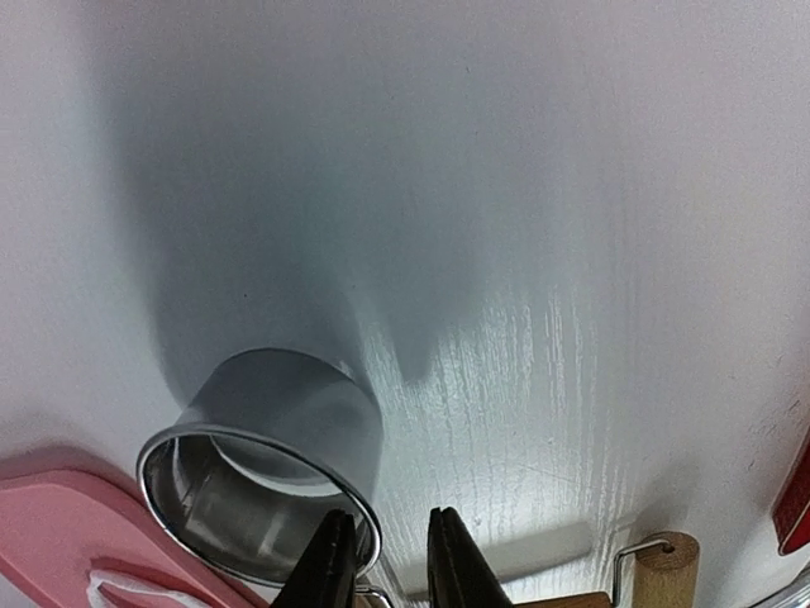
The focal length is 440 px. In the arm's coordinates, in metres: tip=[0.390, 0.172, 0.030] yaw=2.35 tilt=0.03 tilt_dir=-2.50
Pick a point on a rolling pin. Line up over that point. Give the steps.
Rolling pin: pixel (665, 579)
Going straight down, the gripper lands at: (402, 432)
Error right in the image ≈ 0.109 m
Error up in the image ≈ -0.074 m
Image right, in the arm's axes = (cos(yaw), sin(yaw)) = (cos(2.35), sin(2.35)) = (-0.703, 0.711)
Image up, in the arm's axes = (-sin(yaw), cos(yaw)) = (-0.711, -0.703)
Move = error right * image right + error up * image up = 0.109 * (-0.703, 0.711) + (-0.074) * (-0.711, -0.703) = (-0.024, 0.130) m
Goal = tip + move = (0.390, 0.172) + (-0.024, 0.130) = (0.366, 0.302) m
Distance to move = sqrt((-0.024)^2 + 0.130^2) = 0.132 m
Already lined up (within 0.02 m)? 0.132 >= 0.02, so no
